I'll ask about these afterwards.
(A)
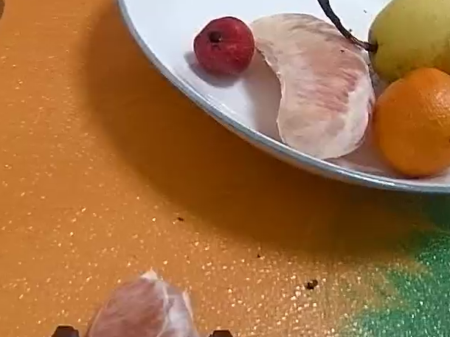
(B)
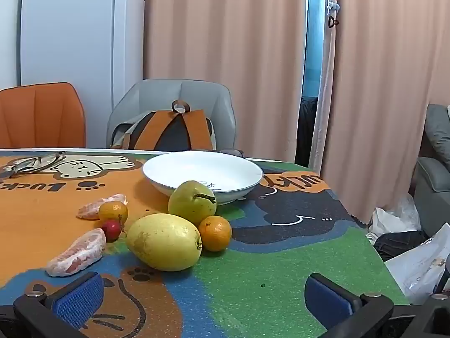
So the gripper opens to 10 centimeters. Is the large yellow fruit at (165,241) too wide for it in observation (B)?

No

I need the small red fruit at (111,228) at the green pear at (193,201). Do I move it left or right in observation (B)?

Right

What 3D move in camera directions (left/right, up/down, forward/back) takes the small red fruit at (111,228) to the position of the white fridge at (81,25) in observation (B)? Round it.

42 centimeters to the left; 79 centimeters up; 77 centimeters forward

